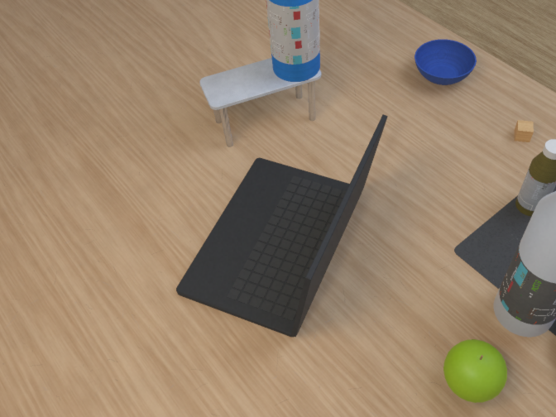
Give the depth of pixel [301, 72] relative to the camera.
That's 105.2 cm.
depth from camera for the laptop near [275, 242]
The laptop near [275, 242] sits about 97.5 cm away.
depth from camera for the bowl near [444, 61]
Roughly 122.8 cm.
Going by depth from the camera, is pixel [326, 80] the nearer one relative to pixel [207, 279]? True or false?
False
